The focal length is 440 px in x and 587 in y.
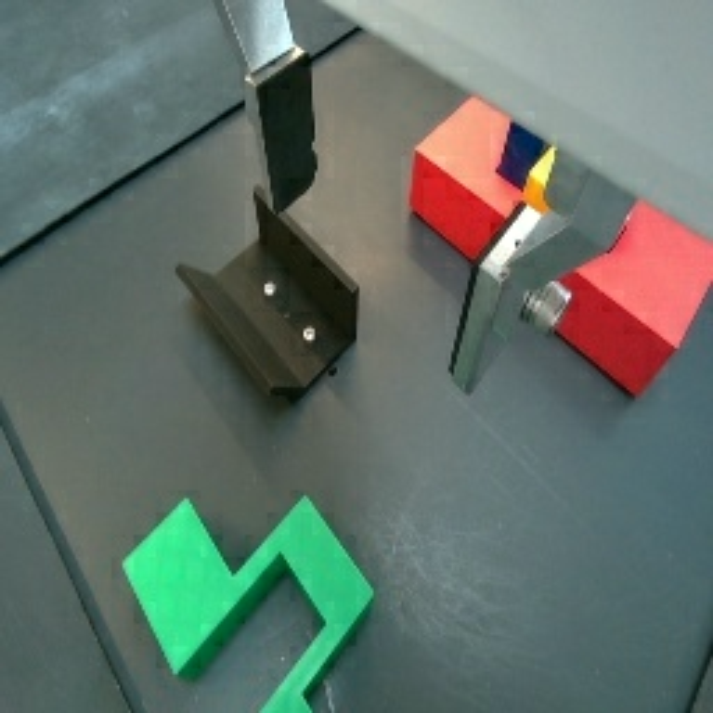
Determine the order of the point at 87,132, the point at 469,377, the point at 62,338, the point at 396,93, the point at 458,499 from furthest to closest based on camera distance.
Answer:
the point at 396,93 → the point at 87,132 → the point at 62,338 → the point at 458,499 → the point at 469,377

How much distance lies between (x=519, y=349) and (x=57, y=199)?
43.0cm

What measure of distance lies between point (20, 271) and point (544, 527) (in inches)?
18.17

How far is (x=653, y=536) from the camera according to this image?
0.954 feet

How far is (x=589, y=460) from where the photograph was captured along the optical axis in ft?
1.030

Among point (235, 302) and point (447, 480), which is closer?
point (447, 480)

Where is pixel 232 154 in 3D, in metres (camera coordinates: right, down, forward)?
(-0.123, -0.160, 0.459)

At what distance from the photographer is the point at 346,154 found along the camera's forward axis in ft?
1.511

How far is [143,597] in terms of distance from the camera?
243 millimetres

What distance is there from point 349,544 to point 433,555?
0.181 feet

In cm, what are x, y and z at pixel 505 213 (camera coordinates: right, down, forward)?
(12.5, -8.6, 34.6)

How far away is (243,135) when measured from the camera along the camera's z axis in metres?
0.474

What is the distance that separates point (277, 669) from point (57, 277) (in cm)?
31.9

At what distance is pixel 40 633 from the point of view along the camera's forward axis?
0.791 ft

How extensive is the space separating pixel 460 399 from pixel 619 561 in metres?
0.130

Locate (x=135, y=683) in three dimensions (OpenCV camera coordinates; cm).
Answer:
(-12.5, 14.4, 25.1)

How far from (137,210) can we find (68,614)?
280 mm

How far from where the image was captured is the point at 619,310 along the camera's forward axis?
308 mm

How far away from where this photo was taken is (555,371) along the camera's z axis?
34.6 cm

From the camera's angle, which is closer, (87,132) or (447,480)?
(447,480)

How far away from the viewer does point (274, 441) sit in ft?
1.044

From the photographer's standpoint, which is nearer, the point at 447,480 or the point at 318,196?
the point at 447,480

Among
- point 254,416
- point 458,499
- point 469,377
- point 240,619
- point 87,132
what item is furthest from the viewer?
point 87,132
